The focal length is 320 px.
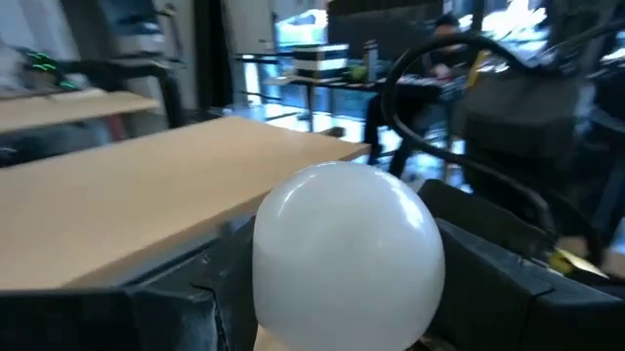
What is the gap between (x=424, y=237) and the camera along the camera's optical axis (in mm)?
87

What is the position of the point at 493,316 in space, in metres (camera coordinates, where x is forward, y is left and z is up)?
(0.072, -0.041, -0.032)

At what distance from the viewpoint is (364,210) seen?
0.086 metres

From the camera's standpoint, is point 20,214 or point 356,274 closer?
point 356,274

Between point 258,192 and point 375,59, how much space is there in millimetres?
1758

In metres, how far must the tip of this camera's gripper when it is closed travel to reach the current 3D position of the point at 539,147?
0.127

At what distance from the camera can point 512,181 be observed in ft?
0.591

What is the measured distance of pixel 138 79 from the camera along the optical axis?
2570 mm

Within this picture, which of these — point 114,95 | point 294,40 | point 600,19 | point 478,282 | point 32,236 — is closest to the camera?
point 478,282

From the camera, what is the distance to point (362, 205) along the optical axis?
3.39 inches

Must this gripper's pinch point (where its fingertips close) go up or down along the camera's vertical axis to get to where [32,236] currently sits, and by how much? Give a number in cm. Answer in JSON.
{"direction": "down", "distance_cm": 8.3}

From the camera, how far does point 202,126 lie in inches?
48.16

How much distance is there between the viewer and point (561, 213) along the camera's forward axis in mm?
176

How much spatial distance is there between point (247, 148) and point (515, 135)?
0.850m

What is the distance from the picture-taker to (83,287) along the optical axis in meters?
0.459

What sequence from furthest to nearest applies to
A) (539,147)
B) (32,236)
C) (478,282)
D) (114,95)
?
(114,95) > (32,236) > (539,147) > (478,282)

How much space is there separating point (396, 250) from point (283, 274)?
0.099 ft

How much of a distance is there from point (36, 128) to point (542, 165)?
214.7 cm

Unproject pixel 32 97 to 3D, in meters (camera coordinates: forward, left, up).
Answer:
(2.248, 2.030, 0.582)

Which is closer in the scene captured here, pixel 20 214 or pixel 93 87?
pixel 20 214

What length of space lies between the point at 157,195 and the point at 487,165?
670 mm

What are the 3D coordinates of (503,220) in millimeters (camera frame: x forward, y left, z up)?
(184, -110, -25)

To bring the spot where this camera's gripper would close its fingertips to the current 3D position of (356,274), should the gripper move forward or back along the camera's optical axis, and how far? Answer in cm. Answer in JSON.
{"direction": "back", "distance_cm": 2.8}

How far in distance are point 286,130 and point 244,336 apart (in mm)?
1082

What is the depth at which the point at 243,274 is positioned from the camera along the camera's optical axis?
78 mm

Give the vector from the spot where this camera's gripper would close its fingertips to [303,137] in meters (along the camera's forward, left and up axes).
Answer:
(0.951, 0.051, 0.156)

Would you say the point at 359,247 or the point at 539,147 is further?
the point at 539,147
